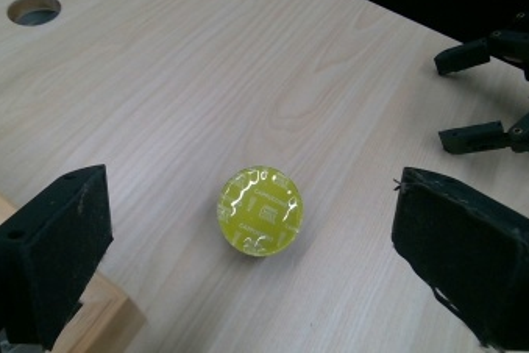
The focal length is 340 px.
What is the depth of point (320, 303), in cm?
21.1
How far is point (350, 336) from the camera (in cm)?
20.2
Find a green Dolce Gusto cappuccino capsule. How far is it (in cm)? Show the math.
Position in the image: (259, 203)
Edge pixels: (259, 166), (259, 255)
Apparent span = 255 - 166 = 89 px
Physical span ≈ 5.4 cm
Distance from the camera = focal length × physical span / apparent span = 340 × 5.4 / 89 = 20.6 cm
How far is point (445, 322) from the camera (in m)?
0.211
